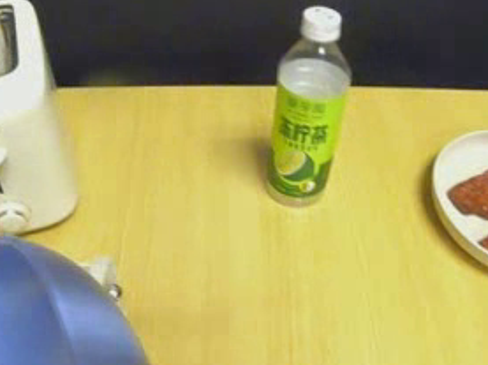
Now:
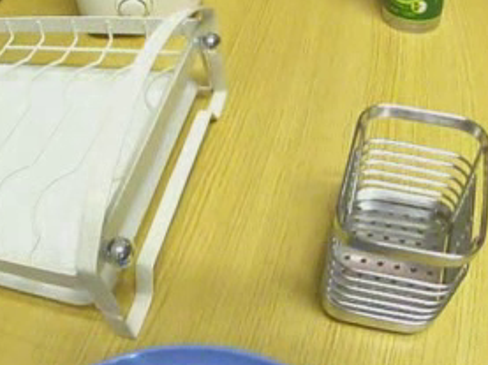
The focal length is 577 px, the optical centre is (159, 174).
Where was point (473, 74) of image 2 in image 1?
[363, 253]
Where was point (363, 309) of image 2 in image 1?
out of view
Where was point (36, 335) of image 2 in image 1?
out of view
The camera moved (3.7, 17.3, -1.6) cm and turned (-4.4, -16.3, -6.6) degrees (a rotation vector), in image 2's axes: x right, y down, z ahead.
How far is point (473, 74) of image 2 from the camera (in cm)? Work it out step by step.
In image 1: (363, 253)
Lens distortion: too large to triangulate
Estimated depth ≈ 43.9 cm
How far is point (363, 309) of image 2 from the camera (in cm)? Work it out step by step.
In image 1: out of view, so can't triangulate
Estimated depth ≈ 28.1 cm
